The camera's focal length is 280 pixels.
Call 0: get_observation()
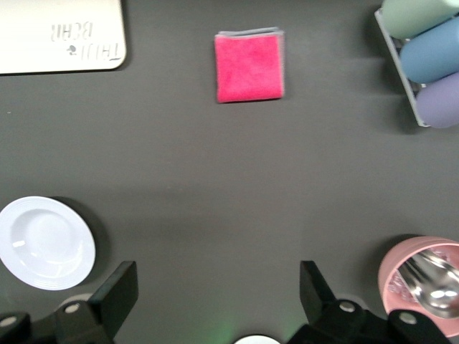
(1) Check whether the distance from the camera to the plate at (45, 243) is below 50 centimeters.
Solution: No
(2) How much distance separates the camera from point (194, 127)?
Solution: 54 centimeters
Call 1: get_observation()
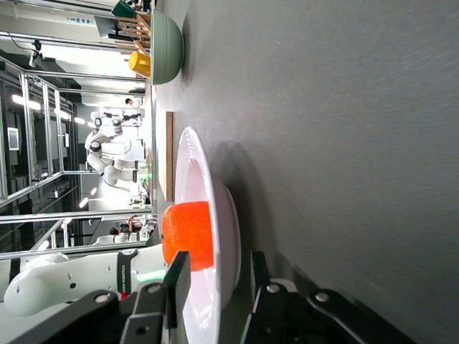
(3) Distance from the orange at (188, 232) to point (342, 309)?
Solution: 13 centimeters
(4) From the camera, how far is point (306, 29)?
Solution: 14 centimeters
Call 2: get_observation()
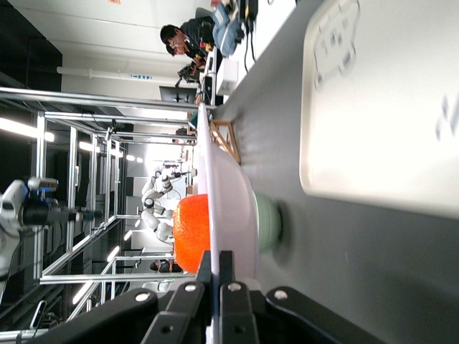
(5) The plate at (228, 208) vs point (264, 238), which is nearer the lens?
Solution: The plate at (228, 208)
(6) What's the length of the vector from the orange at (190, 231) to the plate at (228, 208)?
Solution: 5 centimeters
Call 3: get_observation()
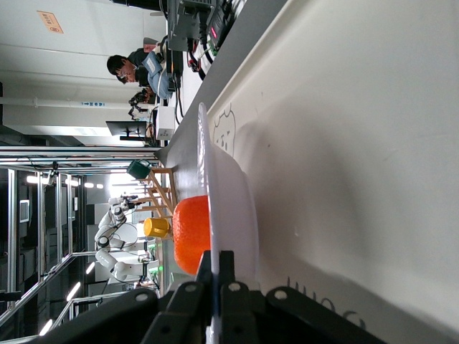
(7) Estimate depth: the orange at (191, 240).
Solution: 21 centimeters
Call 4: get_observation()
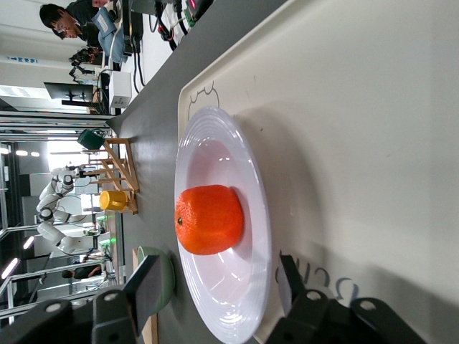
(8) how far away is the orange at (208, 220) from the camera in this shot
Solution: 25 centimeters
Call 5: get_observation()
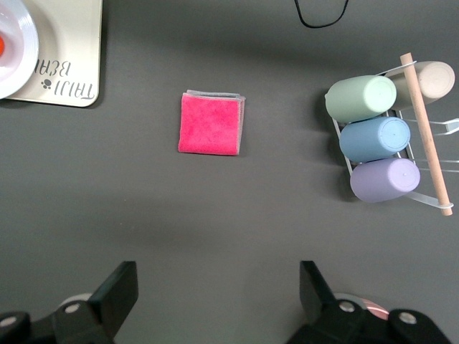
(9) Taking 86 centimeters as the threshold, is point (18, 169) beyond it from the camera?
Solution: No
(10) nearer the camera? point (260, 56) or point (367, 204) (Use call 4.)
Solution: Point (367, 204)
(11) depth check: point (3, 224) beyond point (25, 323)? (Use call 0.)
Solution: Yes
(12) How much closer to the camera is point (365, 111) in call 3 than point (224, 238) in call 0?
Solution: 46 centimeters
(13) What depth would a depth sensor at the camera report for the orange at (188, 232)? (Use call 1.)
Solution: 21 centimeters
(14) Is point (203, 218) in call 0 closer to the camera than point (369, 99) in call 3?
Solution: No
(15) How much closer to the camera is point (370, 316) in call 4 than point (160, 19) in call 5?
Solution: 44 centimeters
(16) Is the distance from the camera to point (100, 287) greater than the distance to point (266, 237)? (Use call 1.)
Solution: Yes
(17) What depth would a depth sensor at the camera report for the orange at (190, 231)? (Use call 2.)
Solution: 21 centimeters
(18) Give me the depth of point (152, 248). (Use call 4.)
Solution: 57 centimeters
